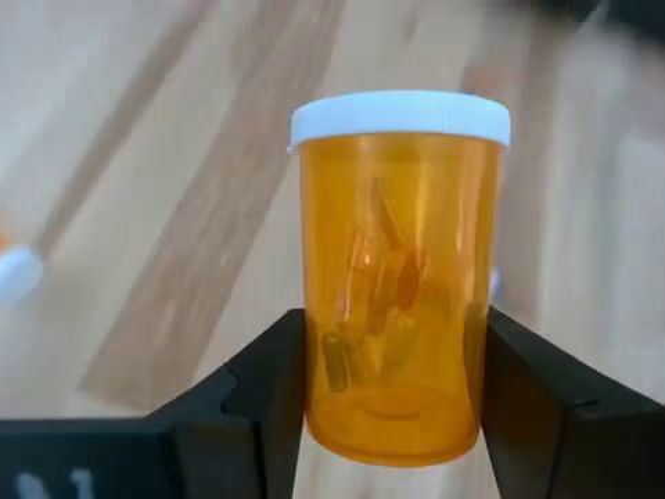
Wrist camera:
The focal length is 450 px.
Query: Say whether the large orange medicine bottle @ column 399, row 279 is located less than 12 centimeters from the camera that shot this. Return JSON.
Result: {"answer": true}
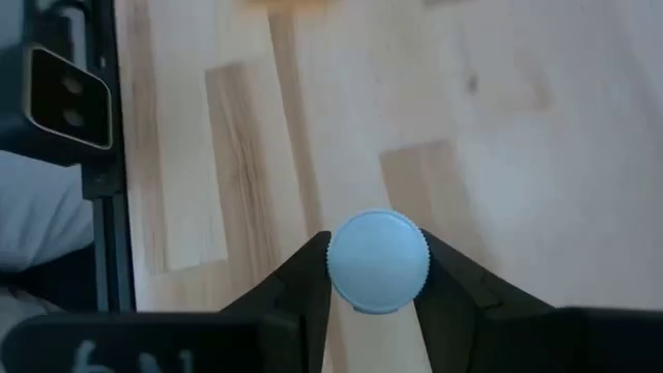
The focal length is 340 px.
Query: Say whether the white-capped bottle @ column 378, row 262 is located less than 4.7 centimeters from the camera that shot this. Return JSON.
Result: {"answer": false}
